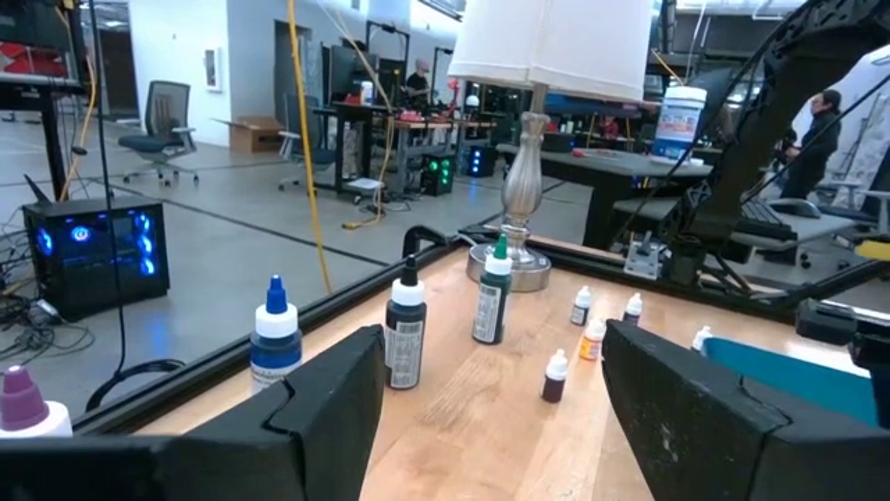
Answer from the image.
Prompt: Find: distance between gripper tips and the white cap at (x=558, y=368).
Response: It's 31.8 cm.

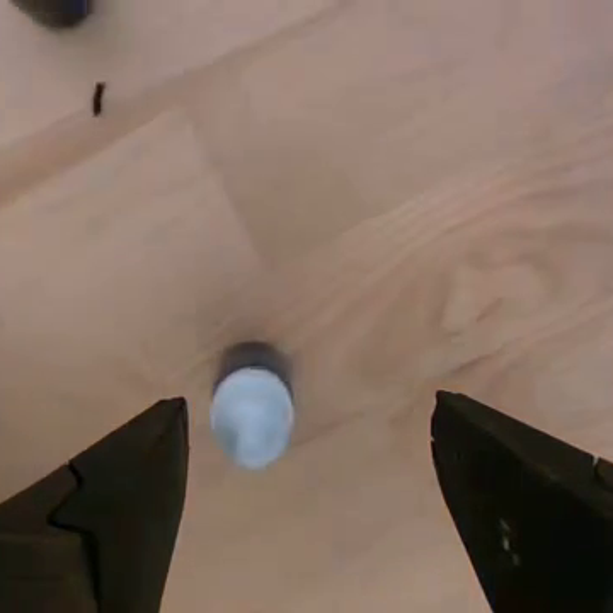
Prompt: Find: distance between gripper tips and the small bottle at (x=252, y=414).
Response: It's 1.3 cm.

